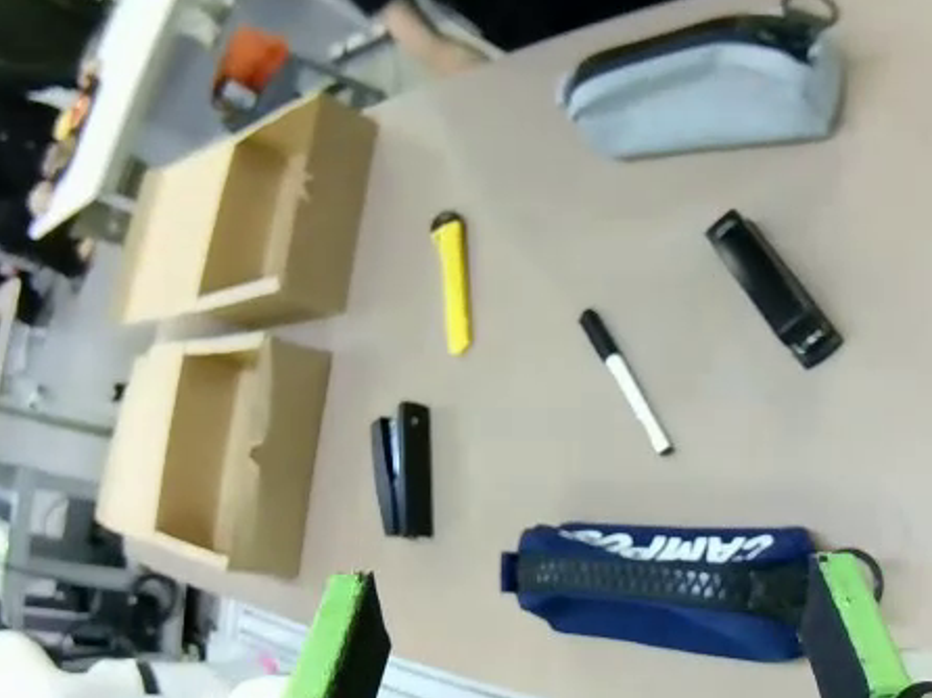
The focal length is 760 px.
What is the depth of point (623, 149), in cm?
60.0
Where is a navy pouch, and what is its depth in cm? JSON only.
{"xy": [717, 592], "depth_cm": 40.4}
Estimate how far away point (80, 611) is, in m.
2.62
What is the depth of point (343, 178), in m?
0.81
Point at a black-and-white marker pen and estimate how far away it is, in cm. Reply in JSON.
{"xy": [592, 322], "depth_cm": 59.2}
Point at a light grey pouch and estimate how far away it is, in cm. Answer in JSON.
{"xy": [736, 80], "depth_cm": 48.8}
